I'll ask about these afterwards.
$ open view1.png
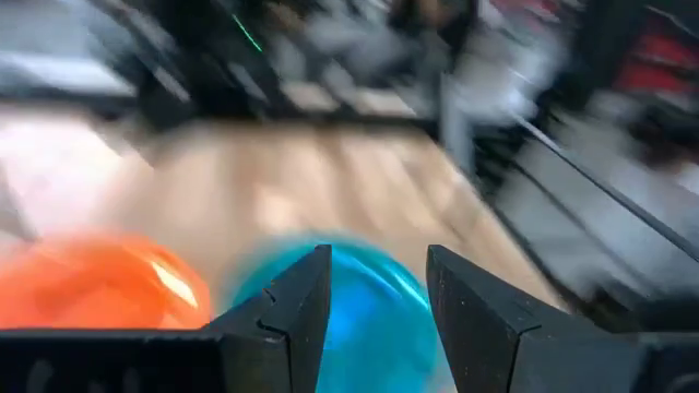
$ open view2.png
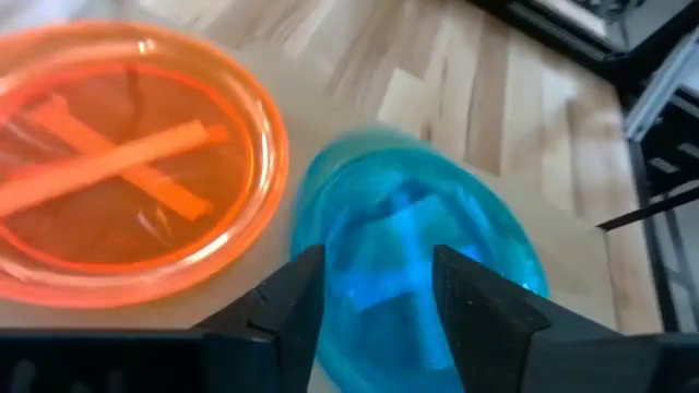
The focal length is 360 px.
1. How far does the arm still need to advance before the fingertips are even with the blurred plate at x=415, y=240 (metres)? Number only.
0.100
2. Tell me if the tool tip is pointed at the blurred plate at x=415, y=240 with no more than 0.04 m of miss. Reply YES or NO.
NO
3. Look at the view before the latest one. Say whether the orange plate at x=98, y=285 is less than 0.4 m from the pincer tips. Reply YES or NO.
YES
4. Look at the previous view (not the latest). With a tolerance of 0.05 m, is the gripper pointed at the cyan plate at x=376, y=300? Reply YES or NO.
NO
